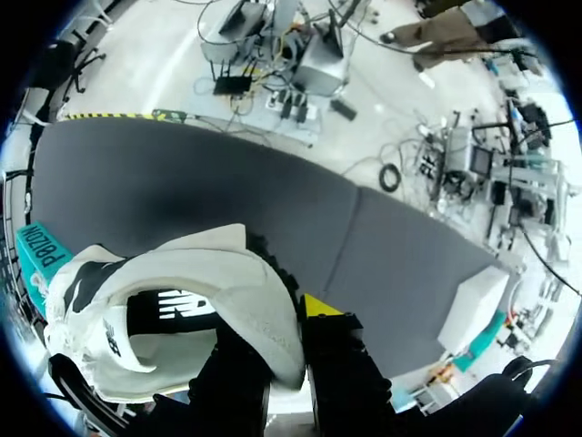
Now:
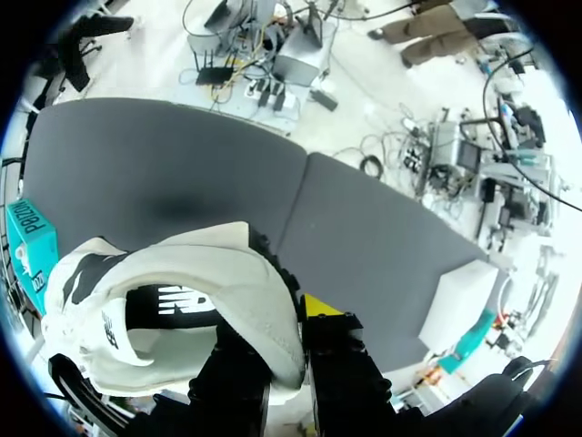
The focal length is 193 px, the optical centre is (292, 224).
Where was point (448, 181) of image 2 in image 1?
[461, 186]
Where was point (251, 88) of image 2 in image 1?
[272, 100]
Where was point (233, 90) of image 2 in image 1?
[253, 101]
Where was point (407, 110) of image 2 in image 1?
[422, 116]
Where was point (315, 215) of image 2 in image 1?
[363, 245]
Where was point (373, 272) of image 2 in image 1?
[405, 289]
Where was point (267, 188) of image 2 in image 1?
[323, 225]
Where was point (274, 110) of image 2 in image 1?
[297, 122]
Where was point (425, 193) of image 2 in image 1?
[439, 198]
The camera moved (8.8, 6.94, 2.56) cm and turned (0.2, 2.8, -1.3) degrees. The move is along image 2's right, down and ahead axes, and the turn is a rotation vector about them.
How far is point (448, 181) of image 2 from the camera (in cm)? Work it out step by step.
In image 1: (461, 186)
Lens distortion: too large to triangulate
Depth ~ 122.1 cm
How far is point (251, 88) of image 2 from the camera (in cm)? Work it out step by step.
In image 1: (272, 100)
Lens distortion: too large to triangulate
Depth ~ 82.2 cm
